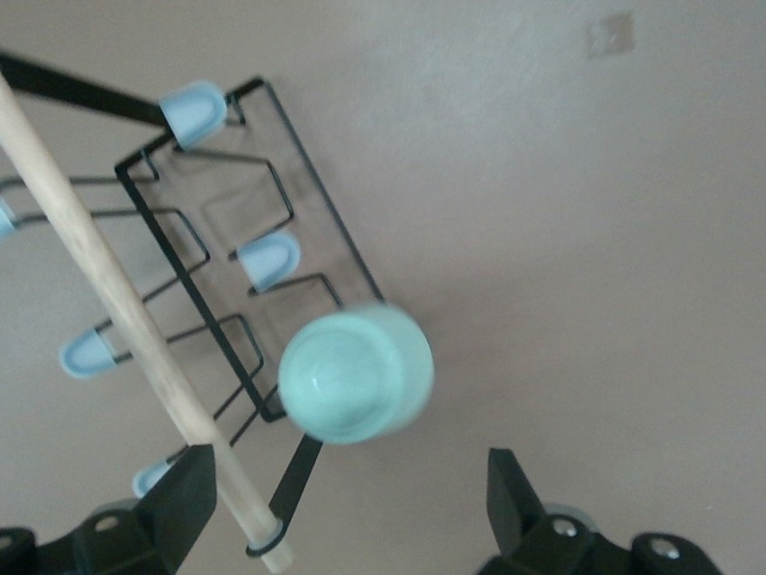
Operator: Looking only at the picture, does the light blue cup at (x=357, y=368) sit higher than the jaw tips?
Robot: Yes.
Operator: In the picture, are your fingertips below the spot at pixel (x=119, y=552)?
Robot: No.
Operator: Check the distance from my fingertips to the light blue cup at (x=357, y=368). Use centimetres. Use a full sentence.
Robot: The light blue cup at (x=357, y=368) is located 6.5 centimetres from the end effector's fingertips.
